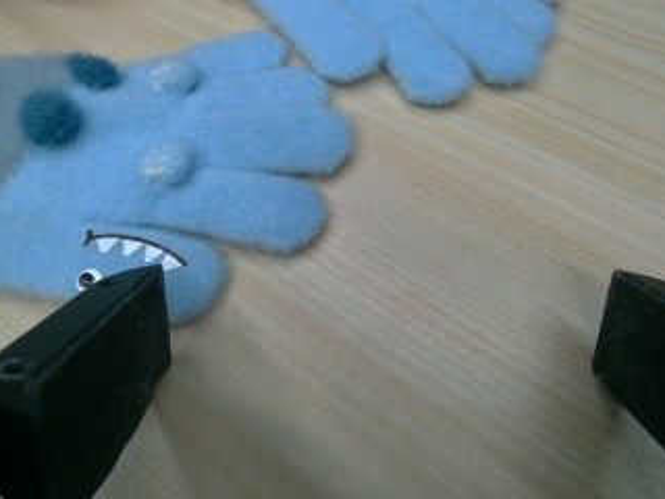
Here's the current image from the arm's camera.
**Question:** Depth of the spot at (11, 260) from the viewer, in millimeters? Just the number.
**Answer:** 104

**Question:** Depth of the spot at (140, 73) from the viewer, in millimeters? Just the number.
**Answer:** 132

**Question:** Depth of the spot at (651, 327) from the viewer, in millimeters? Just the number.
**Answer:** 70

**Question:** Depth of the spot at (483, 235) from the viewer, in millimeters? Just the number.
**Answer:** 111

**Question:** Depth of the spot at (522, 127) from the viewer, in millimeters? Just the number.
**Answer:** 127

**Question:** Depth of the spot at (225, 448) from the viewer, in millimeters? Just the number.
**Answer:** 89

